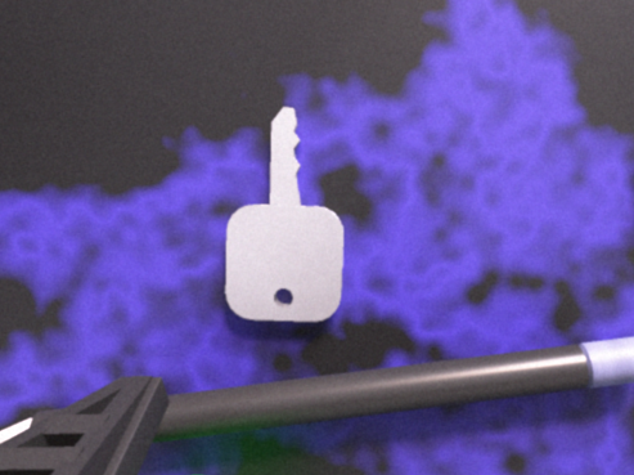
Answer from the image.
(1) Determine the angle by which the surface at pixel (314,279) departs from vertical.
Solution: 90°
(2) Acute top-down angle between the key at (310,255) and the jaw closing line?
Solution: 86°
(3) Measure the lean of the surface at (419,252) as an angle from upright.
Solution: 90°
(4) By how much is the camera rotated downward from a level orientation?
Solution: 84°
